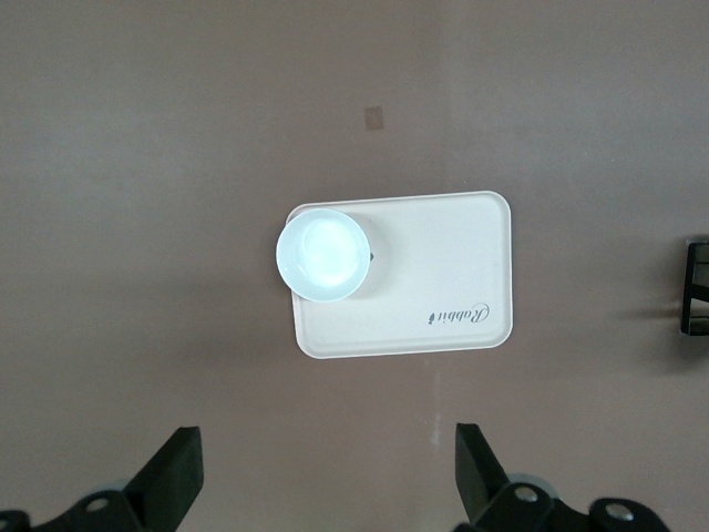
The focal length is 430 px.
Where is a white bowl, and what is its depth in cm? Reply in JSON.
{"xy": [324, 246], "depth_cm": 57.8}
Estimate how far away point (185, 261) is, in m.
0.60
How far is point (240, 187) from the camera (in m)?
0.58
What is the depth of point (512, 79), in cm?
55.7
